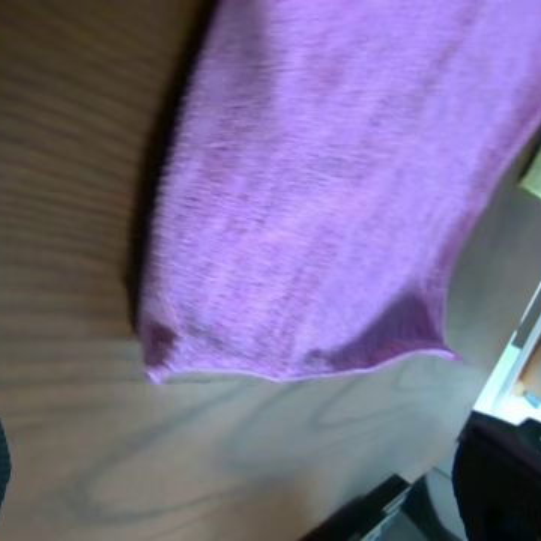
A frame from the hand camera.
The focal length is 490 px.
what in-plane offset gets the end effector aligned with the purple cloth at column 367, row 104 in the wrist cam view
Reply in plain English.
=> 63 mm to the right and 44 mm up to line up with the purple cloth at column 367, row 104.
Report the distance the purple cloth at column 367, row 104 lies ahead of the fingertips along the gripper's heading. Tell me briefly.
=> Roughly 155 mm.
